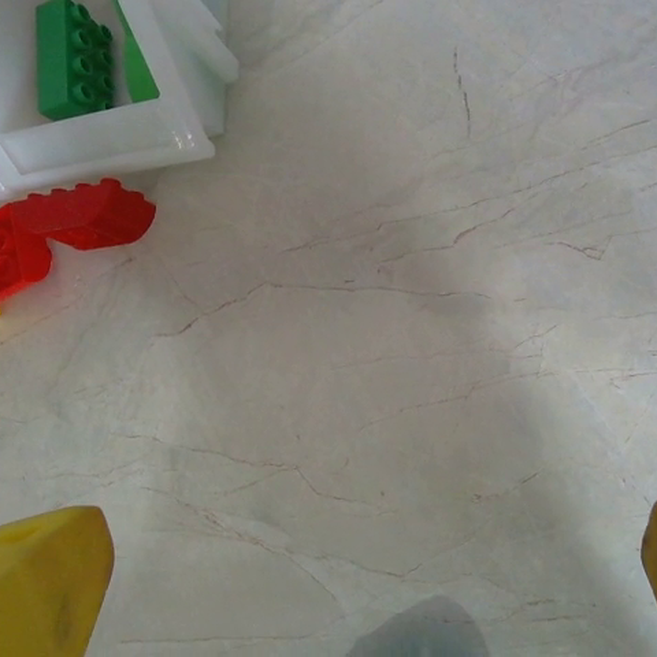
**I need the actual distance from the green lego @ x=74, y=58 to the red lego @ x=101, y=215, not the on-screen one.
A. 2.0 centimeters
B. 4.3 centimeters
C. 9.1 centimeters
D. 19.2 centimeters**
C.

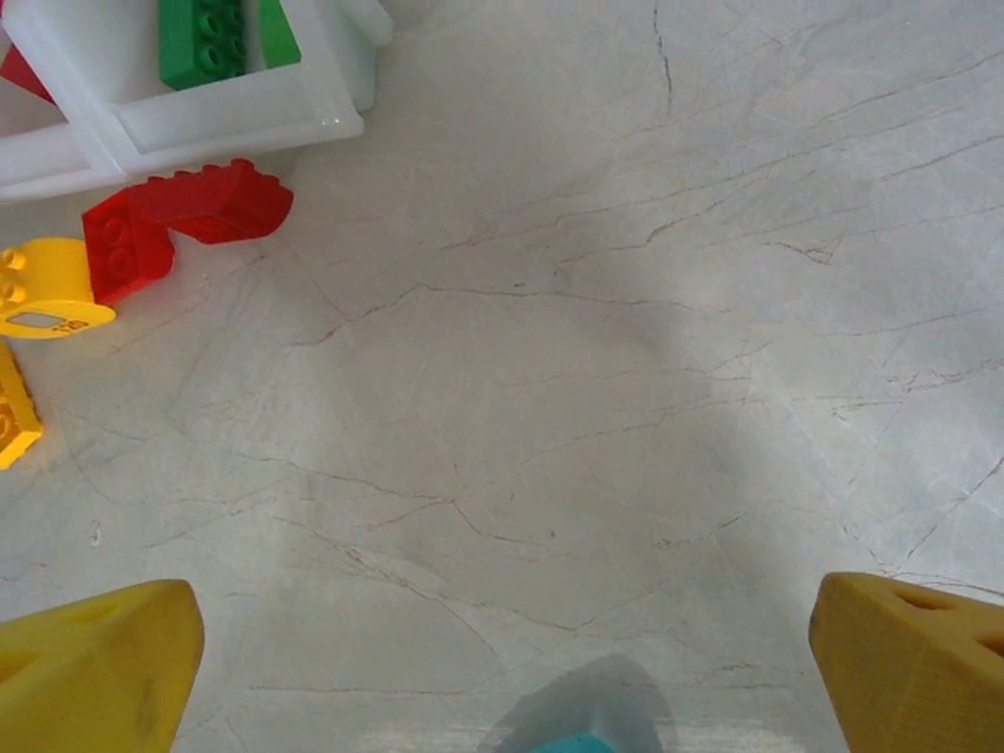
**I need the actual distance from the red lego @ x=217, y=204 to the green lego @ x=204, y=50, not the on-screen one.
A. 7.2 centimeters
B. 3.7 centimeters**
A.

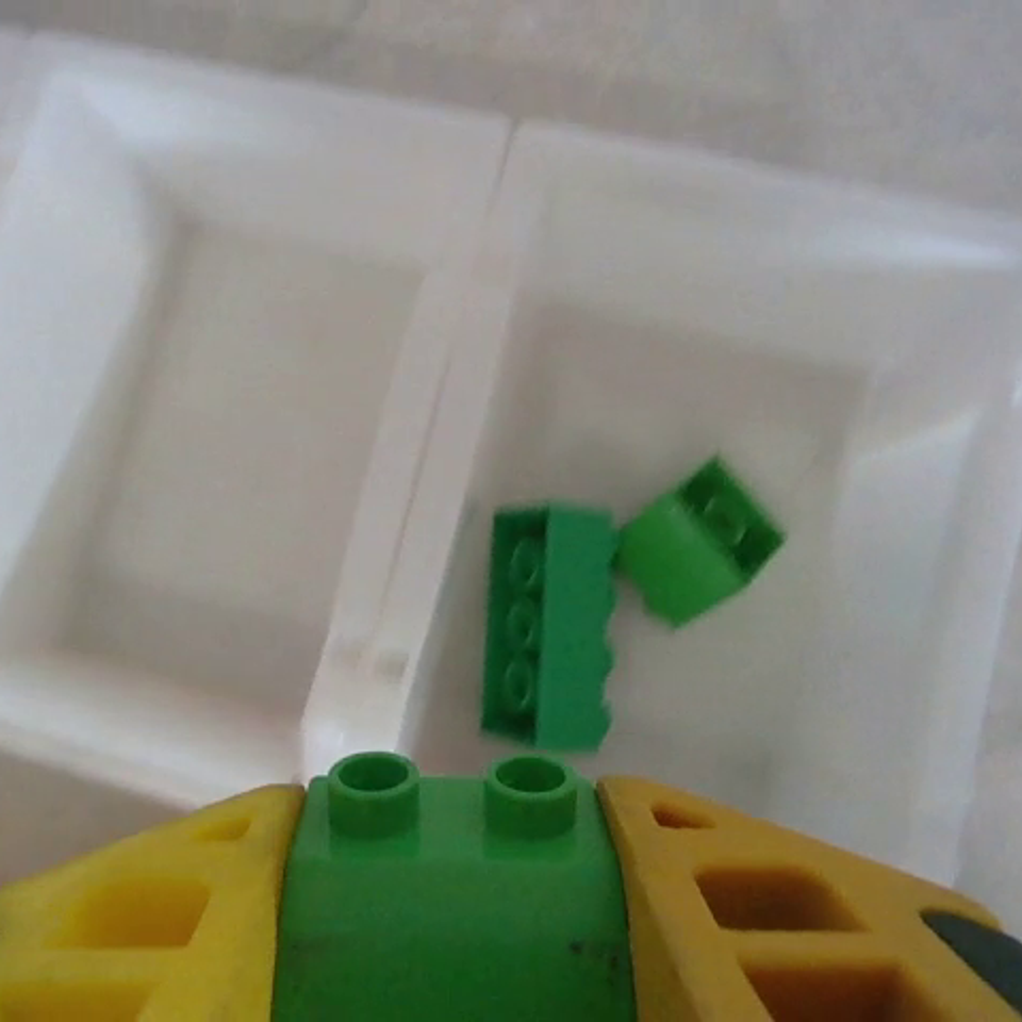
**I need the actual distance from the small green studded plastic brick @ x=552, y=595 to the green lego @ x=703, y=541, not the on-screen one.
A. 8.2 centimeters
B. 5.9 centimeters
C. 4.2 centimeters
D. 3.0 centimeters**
C.

